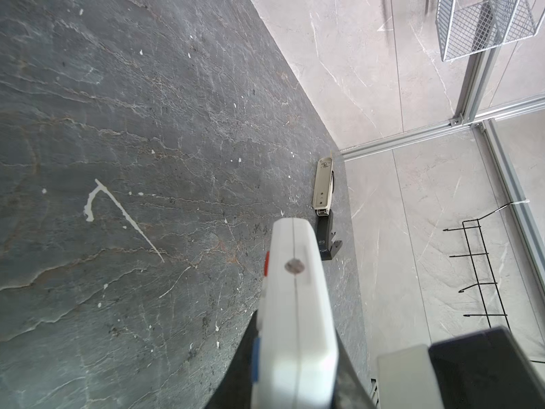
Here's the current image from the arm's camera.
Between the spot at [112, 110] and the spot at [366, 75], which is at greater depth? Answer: spot at [366, 75]
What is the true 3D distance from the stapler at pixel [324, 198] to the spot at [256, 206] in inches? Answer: 9
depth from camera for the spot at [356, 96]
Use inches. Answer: 25
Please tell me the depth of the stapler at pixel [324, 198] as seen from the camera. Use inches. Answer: 19
